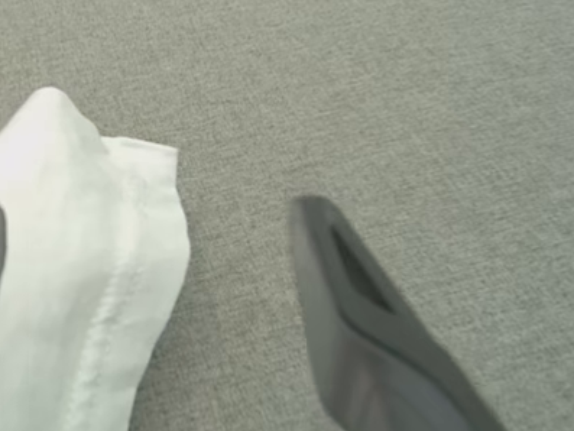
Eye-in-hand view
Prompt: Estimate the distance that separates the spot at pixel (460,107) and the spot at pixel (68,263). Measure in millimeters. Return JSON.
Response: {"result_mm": 159}

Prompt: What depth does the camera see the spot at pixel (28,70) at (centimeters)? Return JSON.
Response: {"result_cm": 26.6}

